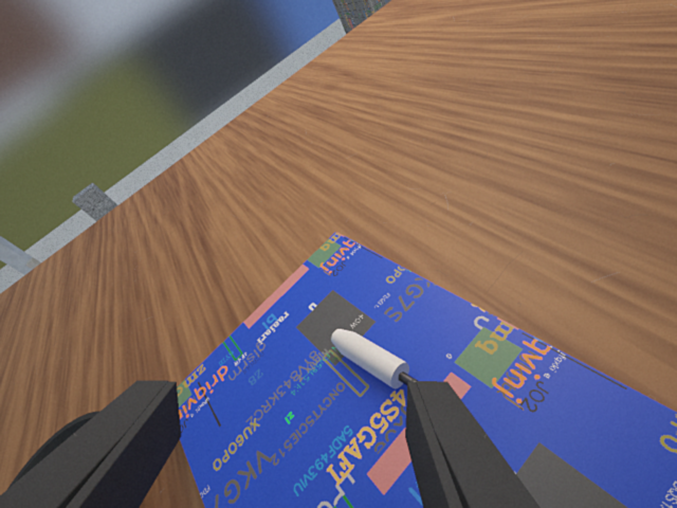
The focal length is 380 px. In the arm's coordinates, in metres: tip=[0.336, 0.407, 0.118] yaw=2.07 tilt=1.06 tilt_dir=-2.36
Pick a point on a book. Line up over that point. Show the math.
Book: pixel (349, 422)
Spot straight below the gripper: (378, 470)
Gap right in the picture ≈ -0.009 m
Gap up in the picture ≈ 0.016 m
Picture right, in the arm's axes = (cos(yaw), sin(yaw)) = (cos(2.07), sin(2.07)) = (-0.479, 0.878)
Picture up, in the arm's axes = (-sin(yaw), cos(yaw)) = (-0.878, -0.479)
Move = gap right × picture right + gap up × picture up = -0.009 × (-0.479, 0.878) + 0.016 × (-0.878, -0.479) = (-0.010, -0.016) m
Goal = tip + move = (0.336, 0.407) + (-0.010, -0.016) = (0.326, 0.391) m
Distance to move = √((-0.010)² + (-0.016)²) = 0.019 m
Lined up before moving (within 0.02 m)? 0.019 < 0.02, so yes
